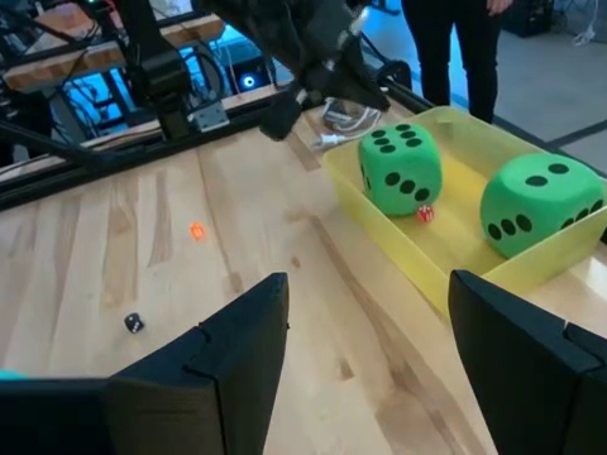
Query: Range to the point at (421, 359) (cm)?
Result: Roughly 32.9 cm from the viewpoint.
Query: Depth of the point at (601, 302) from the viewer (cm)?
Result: Somewhere near 32.6 cm.
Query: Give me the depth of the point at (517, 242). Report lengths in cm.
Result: The camera is 35.5 cm from the point at (517, 242).
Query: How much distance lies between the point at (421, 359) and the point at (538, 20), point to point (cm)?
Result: That's roughly 370.3 cm.
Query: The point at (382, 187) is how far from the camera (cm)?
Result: Somewhere near 43.9 cm.
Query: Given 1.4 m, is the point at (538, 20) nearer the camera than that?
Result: no
